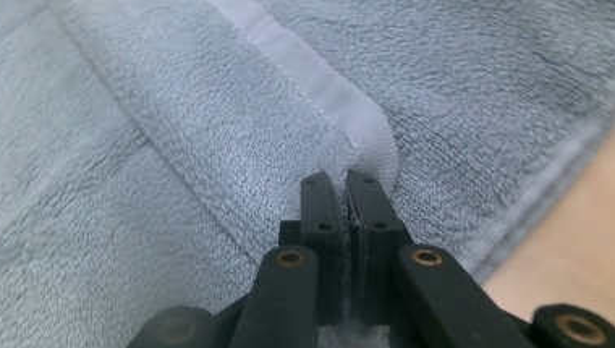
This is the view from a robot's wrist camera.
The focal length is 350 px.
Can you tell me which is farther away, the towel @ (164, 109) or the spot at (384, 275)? The towel @ (164, 109).
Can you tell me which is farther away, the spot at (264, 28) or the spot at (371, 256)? The spot at (264, 28).
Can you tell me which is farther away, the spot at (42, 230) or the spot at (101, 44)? The spot at (101, 44).
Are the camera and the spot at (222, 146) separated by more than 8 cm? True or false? True.
